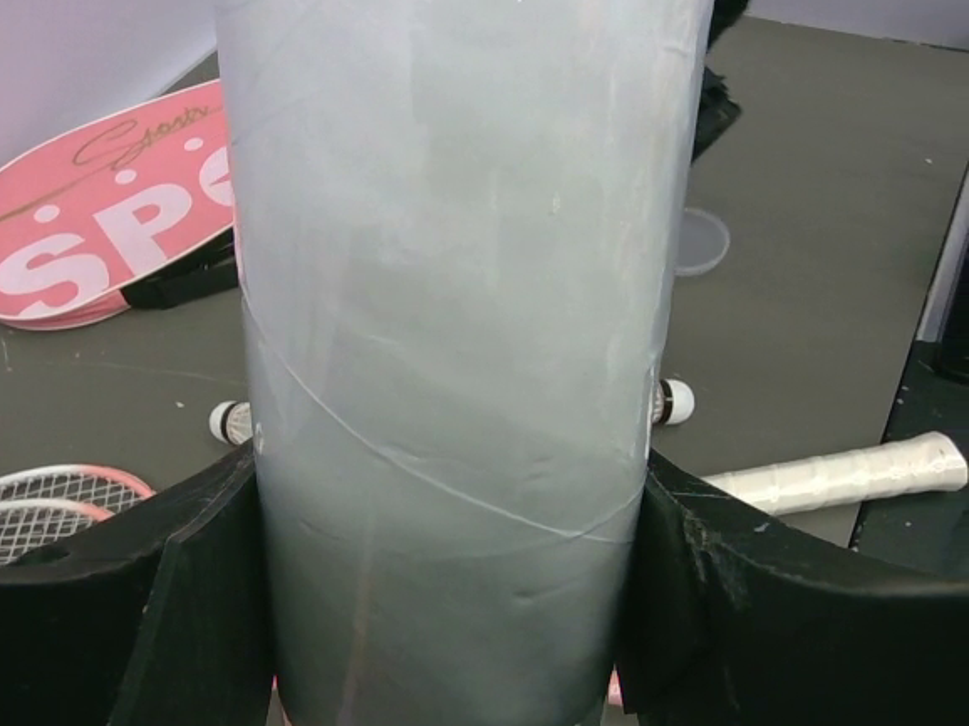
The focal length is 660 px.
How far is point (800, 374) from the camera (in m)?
0.402
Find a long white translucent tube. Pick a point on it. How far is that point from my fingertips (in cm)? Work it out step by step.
Where the fingertips would meet: pixel (445, 434), depth: about 14.9 cm
Long white translucent tube: pixel (460, 121), depth: about 6.7 cm
Forward = object depth - fingertip depth = 6.7 - 14.9 = -8.2 cm
Right of the fingertips: about 0.1 cm
Down from the fingertips: about -4.2 cm
Total distance = sqrt(forward^2 + right^2 + down^2) = sqrt((-8.2)^2 + 0.1^2 + (-4.2)^2) = 9.2 cm
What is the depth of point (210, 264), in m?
0.519
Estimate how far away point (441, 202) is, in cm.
6.9
